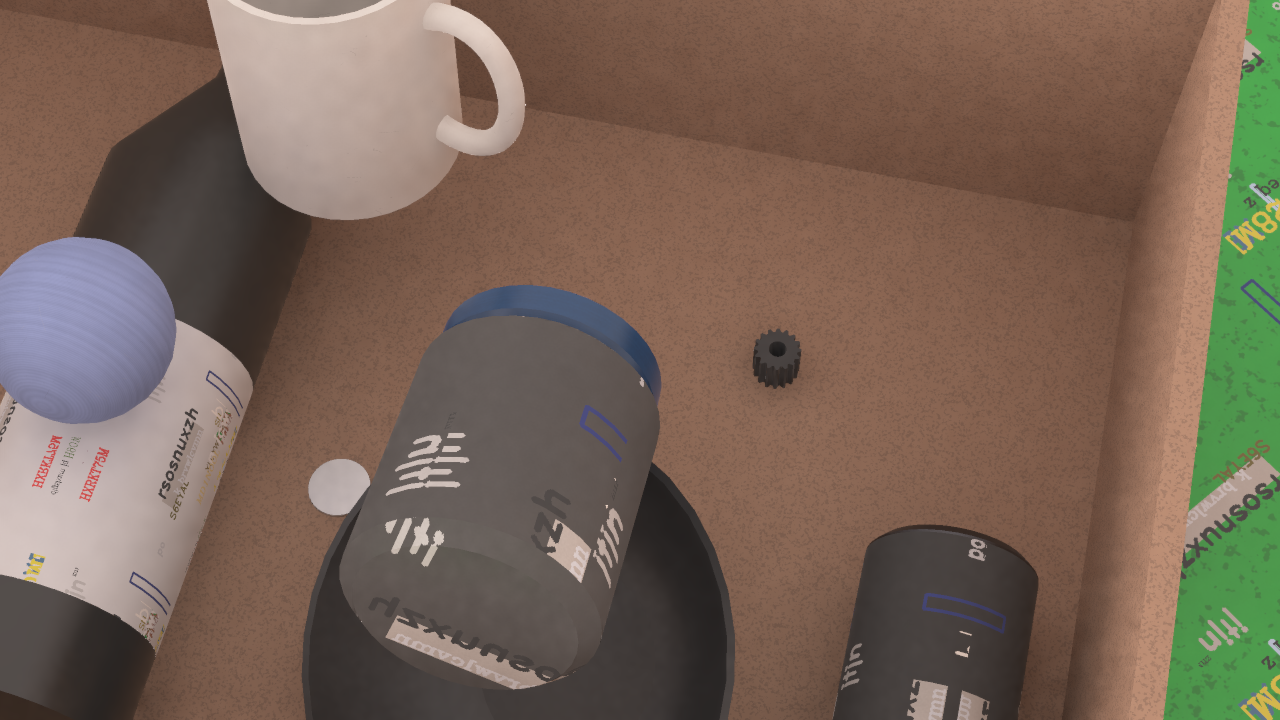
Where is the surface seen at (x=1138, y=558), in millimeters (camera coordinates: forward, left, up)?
(674, -161, -64)

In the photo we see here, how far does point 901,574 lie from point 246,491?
271 millimetres

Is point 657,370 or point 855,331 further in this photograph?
point 855,331

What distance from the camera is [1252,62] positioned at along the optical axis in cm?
94.8

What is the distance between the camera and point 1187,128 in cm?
77.7

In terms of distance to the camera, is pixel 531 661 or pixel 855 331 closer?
pixel 531 661

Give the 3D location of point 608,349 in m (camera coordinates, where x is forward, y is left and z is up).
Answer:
(0.679, 0.010, 0.003)

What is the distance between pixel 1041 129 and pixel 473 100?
25.4 centimetres

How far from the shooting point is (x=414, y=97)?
770mm

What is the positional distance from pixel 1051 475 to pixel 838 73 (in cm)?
18.7

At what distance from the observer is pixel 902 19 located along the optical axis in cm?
82.2

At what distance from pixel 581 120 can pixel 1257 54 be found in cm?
31.0

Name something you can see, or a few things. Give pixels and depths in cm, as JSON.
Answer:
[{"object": "ball", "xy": [83, 330], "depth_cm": 71.3}, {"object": "bottle", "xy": [155, 461], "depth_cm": 77.0}]

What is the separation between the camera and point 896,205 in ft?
2.98

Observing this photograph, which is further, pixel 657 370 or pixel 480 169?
pixel 480 169

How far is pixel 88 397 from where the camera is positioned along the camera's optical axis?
722 mm

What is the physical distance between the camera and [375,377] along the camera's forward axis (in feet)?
2.86

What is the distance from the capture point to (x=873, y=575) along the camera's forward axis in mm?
774
